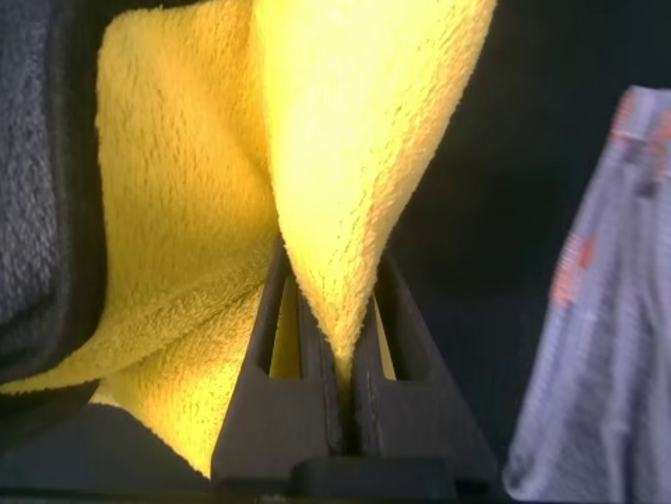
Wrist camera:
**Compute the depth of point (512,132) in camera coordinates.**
8.7 in.

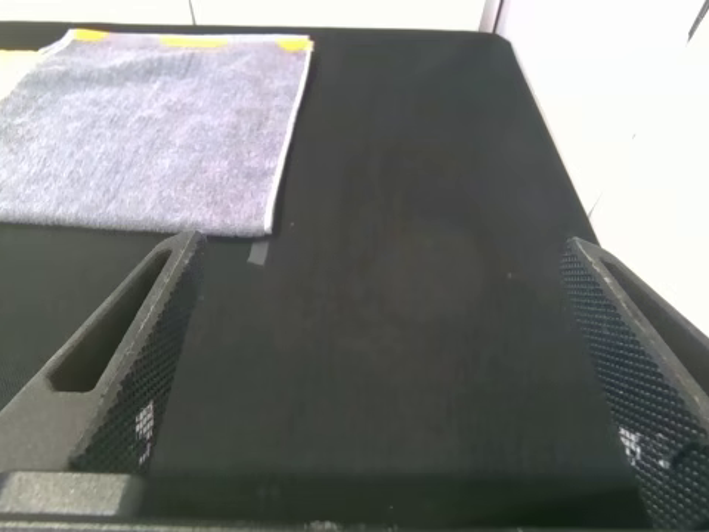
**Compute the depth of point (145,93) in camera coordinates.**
21.0 in.

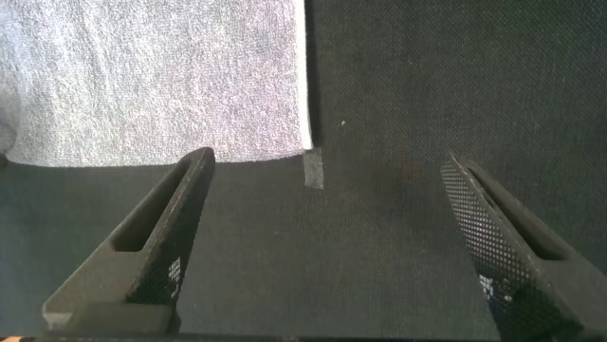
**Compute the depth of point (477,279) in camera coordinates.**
8.9 in.

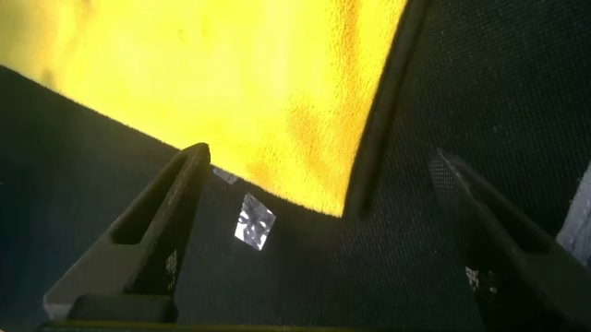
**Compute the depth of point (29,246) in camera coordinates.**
8.5 in.

